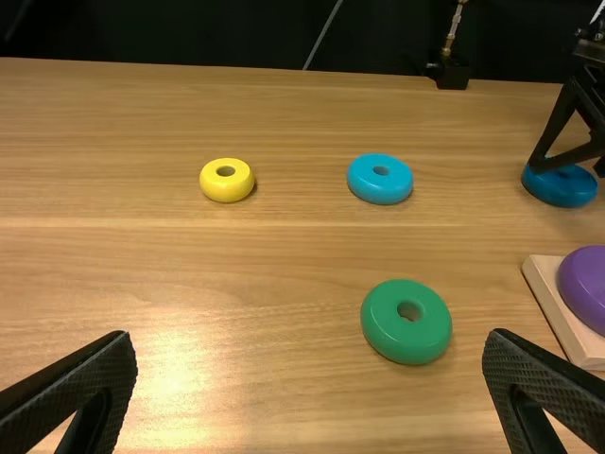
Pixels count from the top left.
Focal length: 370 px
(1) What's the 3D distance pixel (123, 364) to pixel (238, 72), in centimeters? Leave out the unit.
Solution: 54.2
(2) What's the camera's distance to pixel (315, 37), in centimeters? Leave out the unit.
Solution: 57.3
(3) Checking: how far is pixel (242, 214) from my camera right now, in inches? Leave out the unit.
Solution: 12.5
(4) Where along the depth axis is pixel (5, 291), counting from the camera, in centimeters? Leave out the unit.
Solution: 24.4
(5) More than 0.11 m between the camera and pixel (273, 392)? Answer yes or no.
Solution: Yes.
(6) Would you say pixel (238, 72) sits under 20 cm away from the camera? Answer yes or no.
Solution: No.
